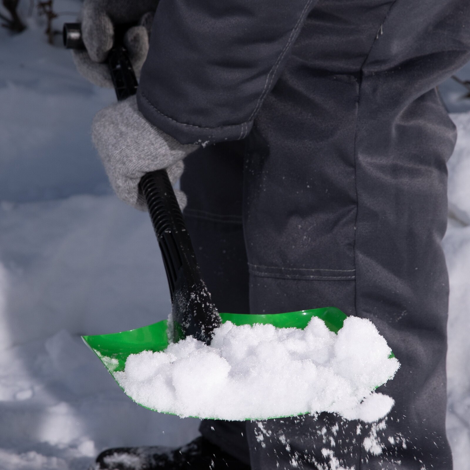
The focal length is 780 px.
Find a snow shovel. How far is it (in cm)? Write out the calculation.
Location: (176, 260)
Edges: (77, 23), (207, 342)
Size in pixels = sqrt((207 - 77)^2 + (342 - 23)^2) = 344 px
True size ≈ 30.3 cm
Distance from the camera = focal length * true size / size in pixels = 780 * 30.3 / 344 = 68.7 cm
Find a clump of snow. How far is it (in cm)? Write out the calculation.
Location: (267, 373)
Edges: (116, 378), (398, 366)
Size in pixels = sqrt((398 - 116)^2 + (378 - 366)^2) = 282 px
True size ≈ 22.2 cm
Distance from the camera = focal length * true size / size in pixels = 780 * 22.2 / 282 = 61.4 cm
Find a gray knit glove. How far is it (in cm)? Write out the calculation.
Location: (136, 150)
Edges: (101, 110), (183, 206)
Size in pixels = sqrt((183 - 101)^2 + (206 - 110)^2) = 126 px
True size ≈ 11.7 cm
Distance from the camera = focal length * true size / size in pixels = 780 * 11.7 / 126 = 72.4 cm
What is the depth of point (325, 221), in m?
0.68
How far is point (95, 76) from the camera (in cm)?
92.4
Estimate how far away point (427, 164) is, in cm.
68.0
